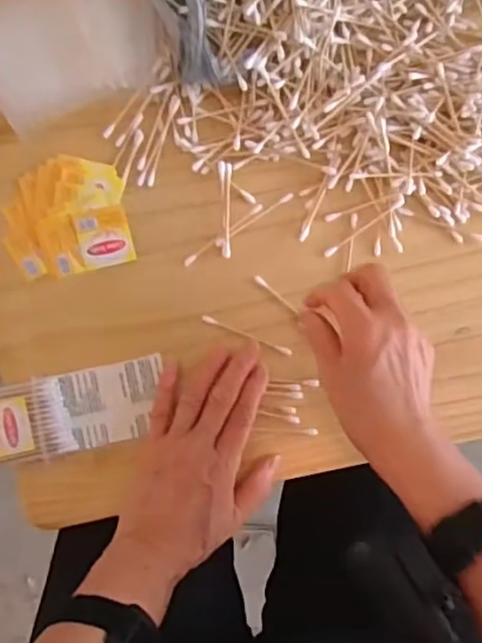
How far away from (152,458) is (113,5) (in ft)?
1.065

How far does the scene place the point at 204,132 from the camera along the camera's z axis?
48.9cm

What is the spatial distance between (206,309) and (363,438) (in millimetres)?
155

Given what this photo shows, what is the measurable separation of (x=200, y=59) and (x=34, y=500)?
13.13 inches

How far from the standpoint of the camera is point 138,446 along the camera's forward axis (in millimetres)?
460

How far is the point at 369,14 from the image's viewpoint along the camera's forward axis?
0.477 metres

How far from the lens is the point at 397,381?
1.269 feet

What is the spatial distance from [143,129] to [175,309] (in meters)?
0.136

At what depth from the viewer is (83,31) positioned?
1.534 ft

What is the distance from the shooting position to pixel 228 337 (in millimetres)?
476

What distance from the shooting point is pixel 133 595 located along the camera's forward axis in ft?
1.247

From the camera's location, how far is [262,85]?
0.476m

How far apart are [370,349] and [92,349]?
0.212 metres

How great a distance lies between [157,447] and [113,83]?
260 mm

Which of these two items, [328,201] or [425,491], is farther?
[328,201]

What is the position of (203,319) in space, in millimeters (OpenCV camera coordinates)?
(-28, -1, 477)

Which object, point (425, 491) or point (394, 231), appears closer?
point (425, 491)

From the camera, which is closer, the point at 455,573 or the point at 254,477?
the point at 455,573

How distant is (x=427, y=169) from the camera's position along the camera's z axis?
18.71 inches

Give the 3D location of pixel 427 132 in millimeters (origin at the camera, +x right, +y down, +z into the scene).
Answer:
(135, -136, 469)

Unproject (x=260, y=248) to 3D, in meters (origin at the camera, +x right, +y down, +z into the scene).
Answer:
(0.014, -0.054, 0.480)
